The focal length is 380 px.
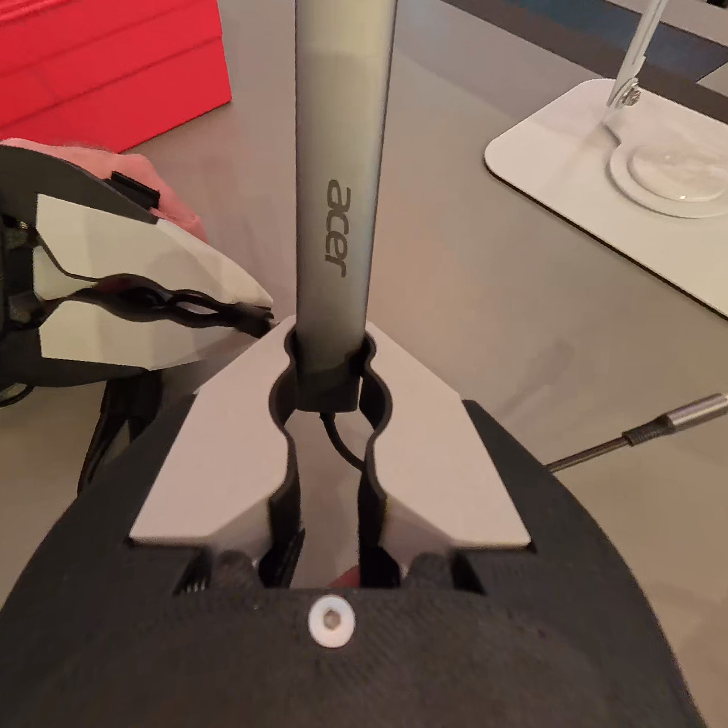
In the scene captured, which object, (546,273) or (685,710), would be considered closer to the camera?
(685,710)

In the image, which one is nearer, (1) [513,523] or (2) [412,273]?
(1) [513,523]

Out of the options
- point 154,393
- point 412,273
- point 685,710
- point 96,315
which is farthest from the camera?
point 412,273

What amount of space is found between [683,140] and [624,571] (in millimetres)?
364

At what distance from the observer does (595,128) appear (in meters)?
0.320

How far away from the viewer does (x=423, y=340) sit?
23.4 centimetres

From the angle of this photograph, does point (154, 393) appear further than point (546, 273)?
No

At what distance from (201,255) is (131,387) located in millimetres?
99

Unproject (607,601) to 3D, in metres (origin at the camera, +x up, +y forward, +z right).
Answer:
(-0.035, 0.060, 0.035)

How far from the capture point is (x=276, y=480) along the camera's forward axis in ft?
0.236

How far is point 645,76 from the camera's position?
0.360m

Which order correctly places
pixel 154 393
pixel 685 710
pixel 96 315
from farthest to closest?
pixel 154 393 > pixel 96 315 > pixel 685 710

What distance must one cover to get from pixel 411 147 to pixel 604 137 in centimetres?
14.9

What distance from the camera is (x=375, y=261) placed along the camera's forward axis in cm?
26.1

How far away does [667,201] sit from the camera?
10.92 inches

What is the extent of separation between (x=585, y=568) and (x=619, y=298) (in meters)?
0.235

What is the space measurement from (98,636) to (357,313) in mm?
88

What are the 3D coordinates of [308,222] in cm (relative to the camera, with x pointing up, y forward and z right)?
(3.7, 9.8, -1.5)

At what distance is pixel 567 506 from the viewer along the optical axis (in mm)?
73

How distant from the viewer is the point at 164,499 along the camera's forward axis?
0.217 feet

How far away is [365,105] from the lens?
0.280ft

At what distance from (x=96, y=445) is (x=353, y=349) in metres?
0.159

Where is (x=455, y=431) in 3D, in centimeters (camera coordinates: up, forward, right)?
(-1.5, 8.7, 1.9)
